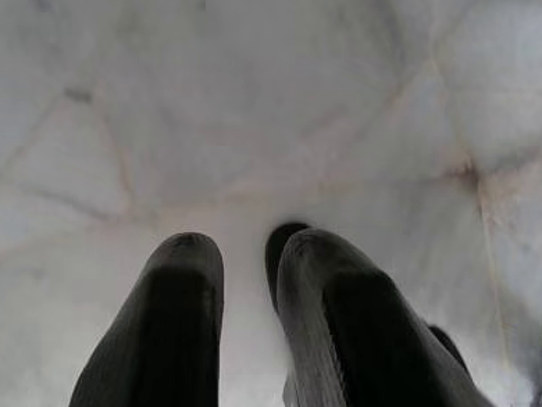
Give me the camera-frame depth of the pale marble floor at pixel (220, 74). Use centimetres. 68.4 cm, roughly.
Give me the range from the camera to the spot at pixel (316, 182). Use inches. I'd estimate 26.7 in.
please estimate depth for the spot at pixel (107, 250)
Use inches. Estimated at 26.7 in.
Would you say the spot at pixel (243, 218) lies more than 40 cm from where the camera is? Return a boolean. true
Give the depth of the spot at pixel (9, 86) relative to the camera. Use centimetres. Its depth is about 68.3 cm.
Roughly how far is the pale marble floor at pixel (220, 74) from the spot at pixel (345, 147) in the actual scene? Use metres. Approximately 0.176 m.
